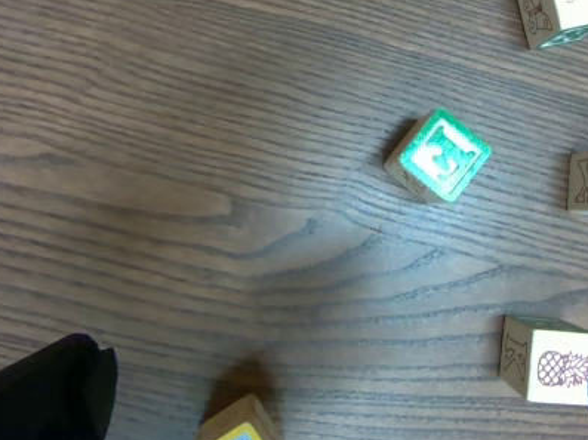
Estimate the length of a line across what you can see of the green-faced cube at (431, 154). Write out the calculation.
Physical size ≈ 3.3 cm
Endpoints: (407, 134), (468, 184)
Apparent size = sqrt((468 - 407)^2 + (184 - 134)^2) = 79 px
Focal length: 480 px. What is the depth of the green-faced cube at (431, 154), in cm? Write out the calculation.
Depth = focal length * physical size / apparent size = 480 * 3.3 / 79 = 20.1 cm
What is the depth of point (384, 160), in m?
0.231
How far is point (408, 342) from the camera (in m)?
0.228
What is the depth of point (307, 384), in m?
0.223
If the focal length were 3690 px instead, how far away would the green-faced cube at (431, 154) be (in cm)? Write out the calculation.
Depth = focal length * physical size / apparent size = 3690 * 3.3 / 79 = 154.1 cm
